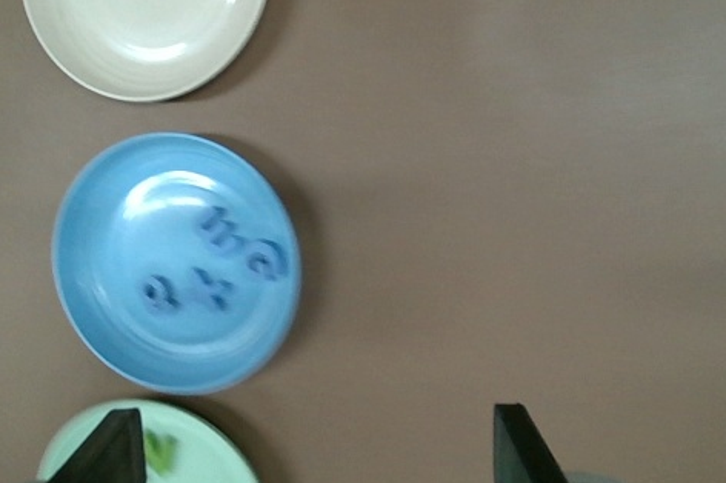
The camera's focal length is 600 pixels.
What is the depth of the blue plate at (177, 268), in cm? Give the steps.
Real size ≈ 19.9 cm
Edge pixels: (117, 144), (236, 382)
Apparent size = √((236 - 117)² + (382 - 144)²) = 266 px
Distance = focal length × real size / apparent size = 600 × 19.9 / 266 = 44.9 cm
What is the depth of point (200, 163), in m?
0.446
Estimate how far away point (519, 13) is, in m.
0.407
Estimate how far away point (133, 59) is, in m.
0.459
